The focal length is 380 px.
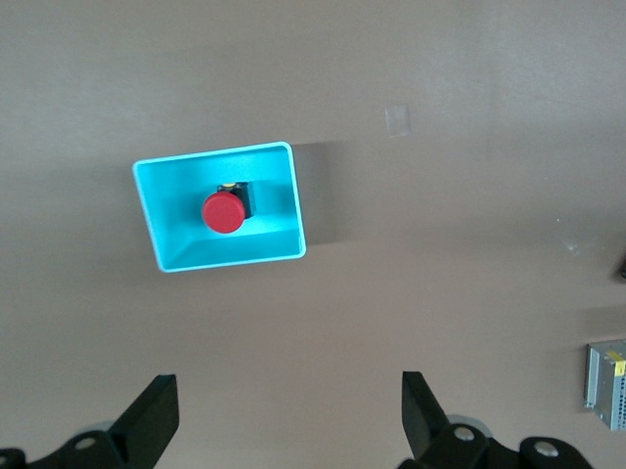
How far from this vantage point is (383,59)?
37.2cm

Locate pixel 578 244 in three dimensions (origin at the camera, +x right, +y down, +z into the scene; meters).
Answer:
(0.298, 0.007, 0.427)

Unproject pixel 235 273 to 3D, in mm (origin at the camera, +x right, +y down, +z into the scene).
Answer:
(-94, 40, 443)

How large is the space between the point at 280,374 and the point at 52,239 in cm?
31.4

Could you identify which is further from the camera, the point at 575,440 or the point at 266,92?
the point at 575,440

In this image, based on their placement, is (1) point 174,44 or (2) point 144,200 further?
(1) point 174,44

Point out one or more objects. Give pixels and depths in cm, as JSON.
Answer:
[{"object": "red button", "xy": [223, 213], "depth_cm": 34.2}, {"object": "grey power supply", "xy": [605, 383], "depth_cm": 44.8}, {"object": "cyan box", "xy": [284, 210], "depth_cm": 41.9}]

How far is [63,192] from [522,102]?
49.9 cm

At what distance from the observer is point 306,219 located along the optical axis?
0.422 m

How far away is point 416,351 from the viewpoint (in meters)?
0.470

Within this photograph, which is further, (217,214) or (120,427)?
(217,214)

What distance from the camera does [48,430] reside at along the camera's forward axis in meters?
0.514

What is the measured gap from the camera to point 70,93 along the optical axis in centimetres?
38.5

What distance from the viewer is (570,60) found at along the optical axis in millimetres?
370

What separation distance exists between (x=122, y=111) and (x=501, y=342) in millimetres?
507

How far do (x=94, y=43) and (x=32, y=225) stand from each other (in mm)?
213

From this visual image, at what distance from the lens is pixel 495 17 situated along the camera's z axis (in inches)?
14.15

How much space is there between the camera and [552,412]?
1.625ft
